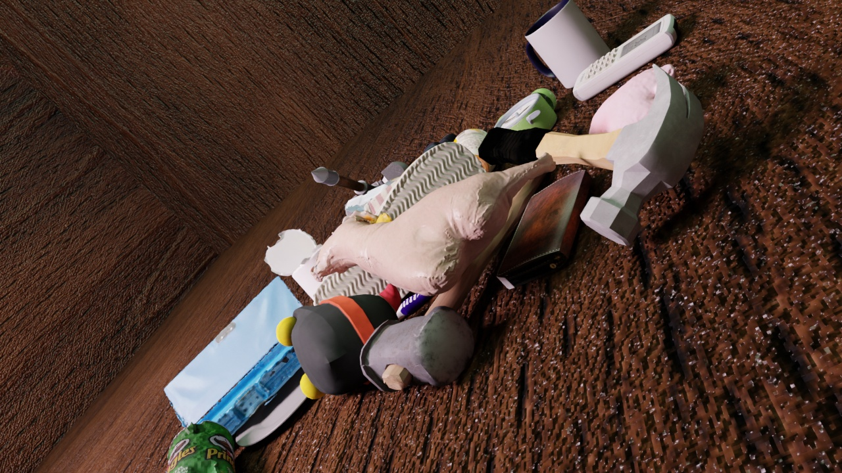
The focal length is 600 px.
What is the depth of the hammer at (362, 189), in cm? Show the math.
Edges: (311, 173), (407, 166)
Physical size across the line of sight: about 16.4 cm
Apparent size = sqrt((407 - 311)^2 + (173 - 166)^2) = 96 px
Depth = focal length * physical size / apparent size = 600 * 16.4 / 96 = 102.5 cm
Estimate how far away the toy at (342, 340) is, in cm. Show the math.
Edges: (277, 339), (401, 299)
Physical size across the line of sight: about 12.9 cm
Apparent size = sqrt((401 - 277)^2 + (339 - 299)^2) = 130 px
Depth = focal length * physical size / apparent size = 600 * 12.9 / 130 = 59.5 cm
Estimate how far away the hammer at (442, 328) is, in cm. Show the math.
Edges: (361, 354), (543, 176)
Physical size across the line of sight: about 24.7 cm
Apparent size = sqrt((543 - 361)^2 + (354 - 176)^2) = 255 px
Depth = focal length * physical size / apparent size = 600 * 24.7 / 255 = 58.1 cm
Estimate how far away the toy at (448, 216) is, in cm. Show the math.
Edges: (321, 246), (555, 167)
Physical size across the line of sight: about 23.6 cm
Apparent size = sqrt((555 - 321)^2 + (246 - 167)^2) = 247 px
Depth = focal length * physical size / apparent size = 600 * 23.6 / 247 = 57.3 cm
